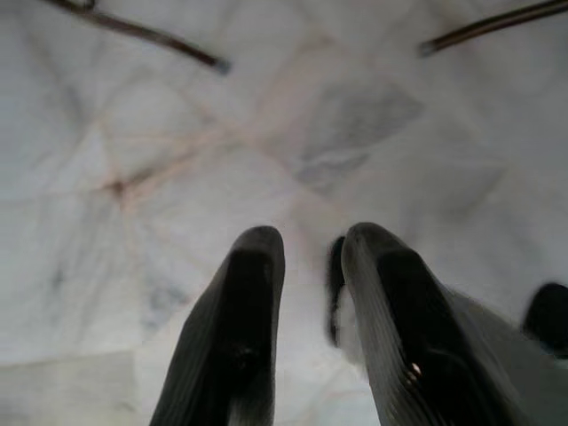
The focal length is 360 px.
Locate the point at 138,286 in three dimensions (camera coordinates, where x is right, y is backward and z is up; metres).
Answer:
(-0.281, -0.682, -0.138)

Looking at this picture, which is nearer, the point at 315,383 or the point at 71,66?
the point at 315,383

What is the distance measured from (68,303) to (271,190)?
1.512 ft

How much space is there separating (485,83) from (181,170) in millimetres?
700

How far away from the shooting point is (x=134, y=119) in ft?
2.440

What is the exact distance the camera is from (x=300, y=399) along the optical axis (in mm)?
639

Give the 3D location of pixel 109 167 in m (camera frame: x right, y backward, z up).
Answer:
(-0.361, -0.729, 0.094)

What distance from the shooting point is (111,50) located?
2.600 feet

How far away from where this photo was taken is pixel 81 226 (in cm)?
71.8

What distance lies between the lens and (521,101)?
82.6 centimetres

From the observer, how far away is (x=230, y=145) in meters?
0.681

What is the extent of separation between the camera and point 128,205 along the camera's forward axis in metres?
0.700

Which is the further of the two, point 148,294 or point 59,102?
point 59,102

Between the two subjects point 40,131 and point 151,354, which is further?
point 40,131

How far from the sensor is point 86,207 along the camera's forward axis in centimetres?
72.3

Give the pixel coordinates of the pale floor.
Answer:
(160, 142)

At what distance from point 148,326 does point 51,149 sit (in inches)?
17.62

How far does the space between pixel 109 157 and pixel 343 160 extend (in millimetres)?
474
